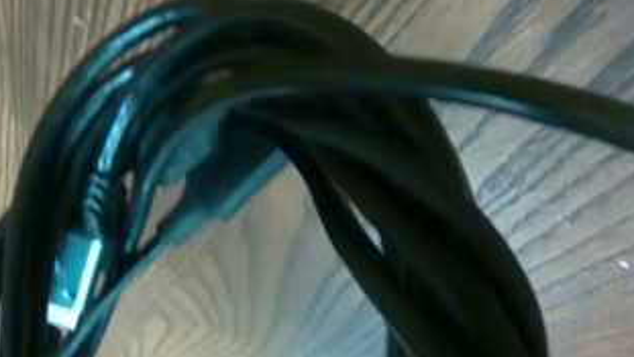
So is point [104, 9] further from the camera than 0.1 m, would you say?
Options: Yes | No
Yes
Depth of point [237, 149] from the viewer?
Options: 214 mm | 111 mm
111 mm
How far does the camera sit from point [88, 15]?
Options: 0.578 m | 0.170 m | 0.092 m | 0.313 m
0.170 m
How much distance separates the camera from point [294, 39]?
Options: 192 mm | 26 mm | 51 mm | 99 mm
99 mm
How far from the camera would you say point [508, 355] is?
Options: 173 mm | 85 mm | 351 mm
85 mm
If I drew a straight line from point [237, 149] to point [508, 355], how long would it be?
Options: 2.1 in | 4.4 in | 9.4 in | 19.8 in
2.1 in
